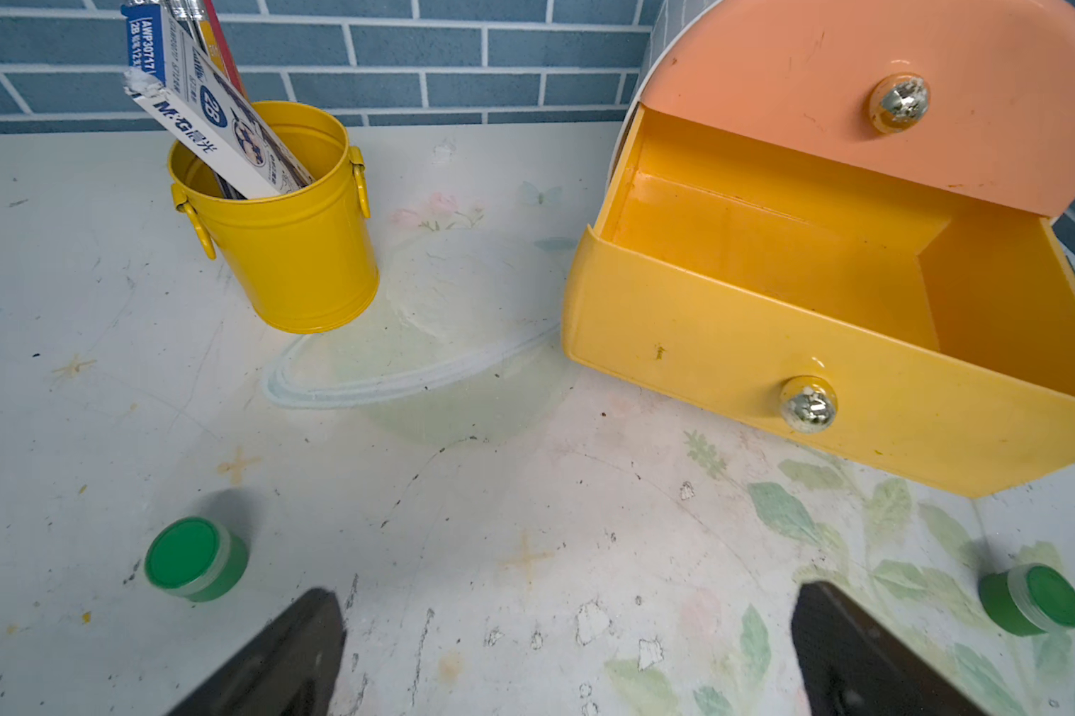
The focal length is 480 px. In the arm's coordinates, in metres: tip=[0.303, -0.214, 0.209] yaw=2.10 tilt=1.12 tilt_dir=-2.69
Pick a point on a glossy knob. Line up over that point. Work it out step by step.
Glossy knob: pixel (808, 402)
Where the gripper would land: (507, 663)
Offset right in the picture: about 0.108 m
Offset up in the picture: about 0.076 m
Picture right, in the arm's axes = (cos(yaw), sin(yaw)) = (cos(2.10), sin(2.10)) = (-0.505, 0.863)
Picture up, in the arm's axes = (-sin(yaw), cos(yaw)) = (-0.863, -0.505)
Move = offset right * picture right + offset up * picture up = 0.108 * (-0.505, 0.863) + 0.076 * (-0.863, -0.505) = (-0.120, 0.055) m
New position = tip + move = (0.303, -0.214) + (-0.120, 0.055) = (0.183, -0.159) m
Length of the move = sqrt((-0.120)^2 + 0.055^2) = 0.132 m
Lined up before the move (within 0.02 m)? 0.132 >= 0.02, so no
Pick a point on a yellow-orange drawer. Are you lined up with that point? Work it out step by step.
Yellow-orange drawer: pixel (765, 263)
Where the gripper would land: (507, 663)
Offset right in the picture: about 0.145 m
Offset up in the picture: about 0.197 m
Picture right, in the arm's axes = (cos(yaw), sin(yaw)) = (cos(2.10), sin(2.10)) = (-0.505, 0.863)
Picture up, in the arm's axes = (-sin(yaw), cos(yaw)) = (-0.863, -0.505)
Move = offset right * picture right + offset up * picture up = 0.145 * (-0.505, 0.863) + 0.197 * (-0.863, -0.505) = (-0.243, 0.026) m
New position = tip + move = (0.303, -0.214) + (-0.243, 0.026) = (0.060, -0.188) m
Length of the move = sqrt((-0.243)^2 + 0.026^2) = 0.244 m
Lined up (within 0.02 m)? 0.244 >= 0.02, so no
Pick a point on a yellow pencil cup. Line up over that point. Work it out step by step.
Yellow pencil cup: pixel (293, 243)
Where the gripper would land: (507, 663)
Offset right in the picture: about -0.149 m
Offset up in the picture: about 0.191 m
Picture right, in the arm's axes = (cos(yaw), sin(yaw)) = (cos(2.10), sin(2.10)) = (-0.505, 0.863)
Picture up, in the arm's axes = (-sin(yaw), cos(yaw)) = (-0.863, -0.505)
Move = offset right * picture right + offset up * picture up = -0.149 * (-0.505, 0.863) + 0.191 * (-0.863, -0.505) = (-0.090, -0.225) m
New position = tip + move = (0.303, -0.214) + (-0.090, -0.225) = (0.213, -0.439) m
Length of the move = sqrt((-0.090)^2 + (-0.225)^2) = 0.242 m
Lined up before the move (within 0.02 m)? 0.242 >= 0.02, so no
